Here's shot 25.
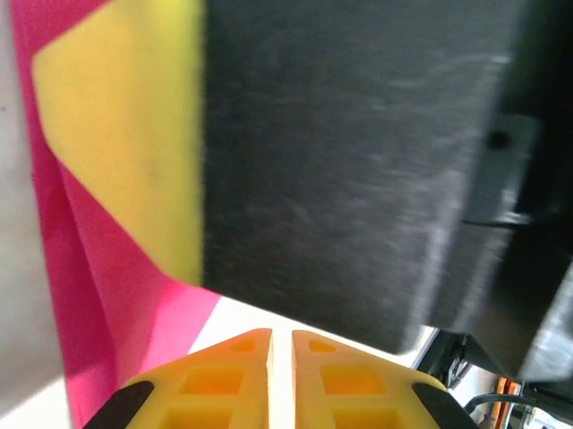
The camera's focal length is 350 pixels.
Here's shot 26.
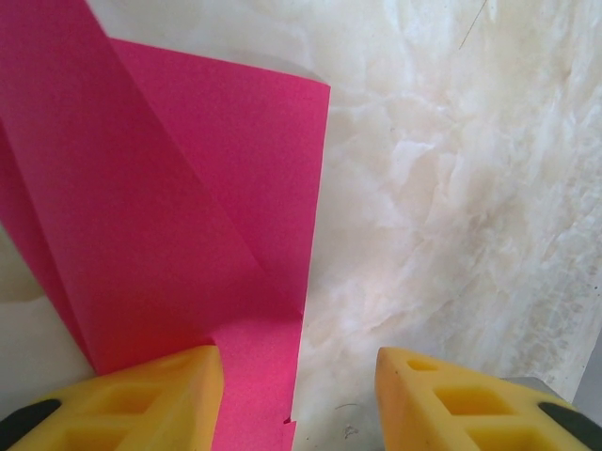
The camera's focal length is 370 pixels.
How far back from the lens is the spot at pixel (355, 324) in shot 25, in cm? The camera sees the spot at pixel (355, 324) in shot 25 at a depth of 4.4 cm.
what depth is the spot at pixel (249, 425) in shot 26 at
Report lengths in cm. The camera sees the spot at pixel (249, 425) in shot 26 at a depth of 10.6 cm.
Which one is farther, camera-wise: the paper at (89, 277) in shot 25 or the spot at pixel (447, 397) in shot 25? Between the paper at (89, 277) in shot 25 and the spot at pixel (447, 397) in shot 25, the one lying at greater depth is the paper at (89, 277) in shot 25.
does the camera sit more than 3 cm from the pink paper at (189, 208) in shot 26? yes
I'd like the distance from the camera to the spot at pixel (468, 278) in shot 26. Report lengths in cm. The spot at pixel (468, 278) in shot 26 lies at roughly 17.4 cm from the camera.
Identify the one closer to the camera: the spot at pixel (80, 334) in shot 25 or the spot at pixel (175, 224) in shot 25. Comparing the spot at pixel (80, 334) in shot 25 and the spot at pixel (175, 224) in shot 25, the smaller distance from the camera belongs to the spot at pixel (175, 224) in shot 25.
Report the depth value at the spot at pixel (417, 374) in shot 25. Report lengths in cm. The camera depth at the spot at pixel (417, 374) in shot 25 is 6.7 cm.
